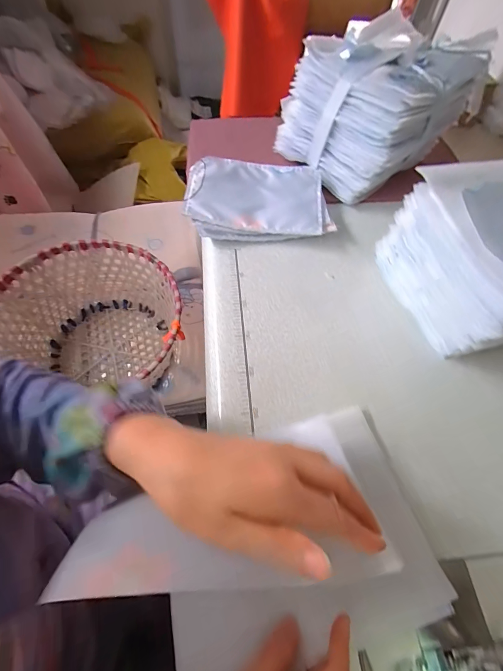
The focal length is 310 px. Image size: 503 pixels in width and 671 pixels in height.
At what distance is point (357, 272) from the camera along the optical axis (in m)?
0.452

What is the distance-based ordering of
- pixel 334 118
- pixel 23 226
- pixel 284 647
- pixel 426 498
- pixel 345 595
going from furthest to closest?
pixel 23 226, pixel 334 118, pixel 426 498, pixel 345 595, pixel 284 647

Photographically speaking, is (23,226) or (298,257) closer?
(298,257)

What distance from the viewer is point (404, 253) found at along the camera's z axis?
406 millimetres

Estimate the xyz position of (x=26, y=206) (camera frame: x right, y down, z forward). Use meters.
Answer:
(-0.851, -0.488, 1.170)

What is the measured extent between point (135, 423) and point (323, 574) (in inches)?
5.93

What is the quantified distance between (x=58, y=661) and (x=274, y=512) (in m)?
0.292

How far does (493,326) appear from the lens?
30.3cm

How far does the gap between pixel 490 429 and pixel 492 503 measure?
7.9 cm

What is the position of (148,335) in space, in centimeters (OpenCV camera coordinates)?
(-29.7, 0.1, 88.9)

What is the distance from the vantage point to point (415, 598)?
0.264 meters

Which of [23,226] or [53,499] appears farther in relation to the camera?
[23,226]

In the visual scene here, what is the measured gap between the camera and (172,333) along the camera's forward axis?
2.207 feet

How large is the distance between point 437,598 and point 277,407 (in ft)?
0.698

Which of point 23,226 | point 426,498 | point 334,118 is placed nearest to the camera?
point 426,498

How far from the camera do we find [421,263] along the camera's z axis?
375mm

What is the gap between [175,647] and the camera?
0.234m

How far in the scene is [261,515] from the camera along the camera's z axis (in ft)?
0.593

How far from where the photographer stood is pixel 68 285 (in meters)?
0.830

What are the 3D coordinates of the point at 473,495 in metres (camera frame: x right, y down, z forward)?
(0.232, 0.168, 0.324)

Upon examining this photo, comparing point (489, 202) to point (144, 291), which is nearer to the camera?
point (489, 202)

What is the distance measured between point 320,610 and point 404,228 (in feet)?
1.348

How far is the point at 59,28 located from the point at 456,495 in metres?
1.849
